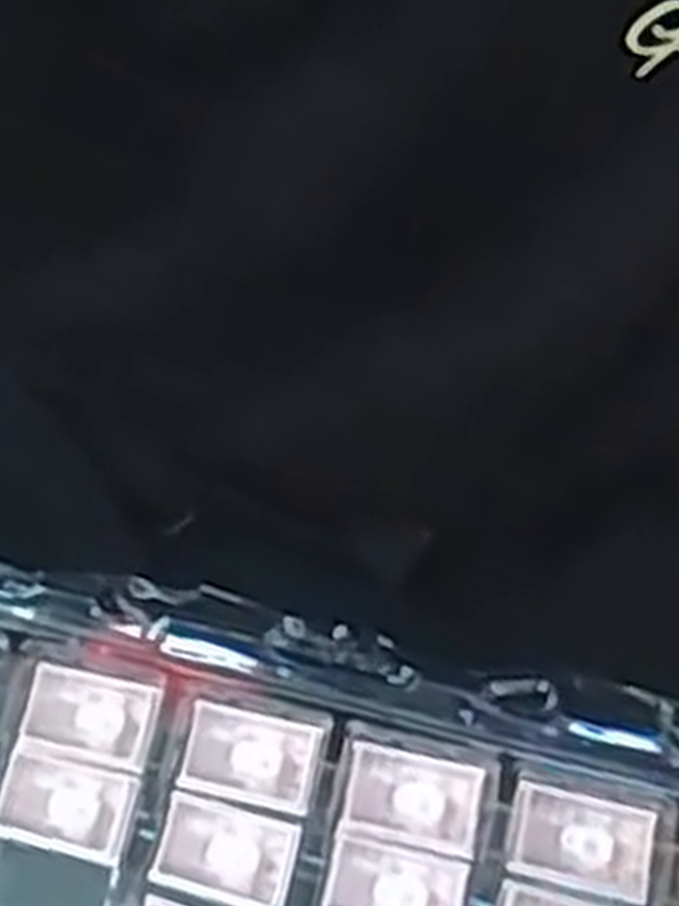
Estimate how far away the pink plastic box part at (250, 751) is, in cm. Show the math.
Edge pixels: (185, 742), (318, 772)
Actual size ≈ 3.5 cm
Size in pixels = √((318 − 185)² + (772 − 742)²) = 136 px
Focal length ≈ 1450 px
Depth = focal length × actual size / size in pixels = 1450 × 3.5 / 136 = 37.3 cm
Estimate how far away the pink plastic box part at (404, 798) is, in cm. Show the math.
Edge pixels: (343, 785), (480, 815)
Actual size ≈ 3.5 cm
Size in pixels = √((480 − 343)² + (815 − 785)²) = 140 px
Depth = focal length × actual size / size in pixels = 1450 × 3.5 / 140 = 36.2 cm
